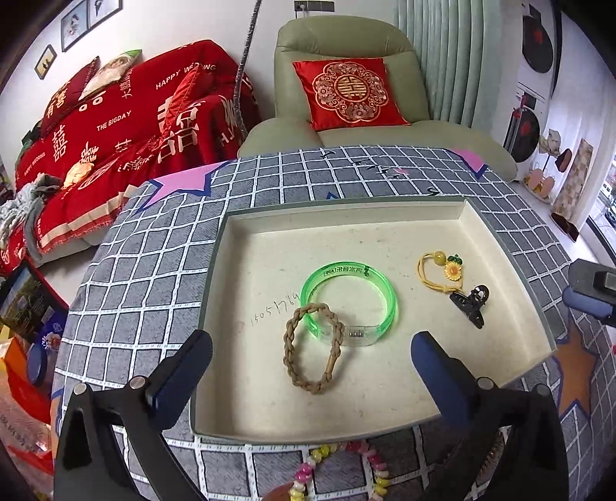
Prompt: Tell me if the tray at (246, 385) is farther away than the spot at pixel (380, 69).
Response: no

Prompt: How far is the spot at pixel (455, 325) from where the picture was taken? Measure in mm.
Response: 176 millimetres

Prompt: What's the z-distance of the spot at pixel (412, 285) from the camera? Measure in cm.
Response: 20.5 centimetres

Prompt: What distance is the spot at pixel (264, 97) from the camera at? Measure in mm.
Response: 1200 millimetres

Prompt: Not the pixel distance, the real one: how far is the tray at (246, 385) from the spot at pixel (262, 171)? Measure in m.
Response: 0.319 metres

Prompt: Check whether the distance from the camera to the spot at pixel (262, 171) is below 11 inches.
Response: no

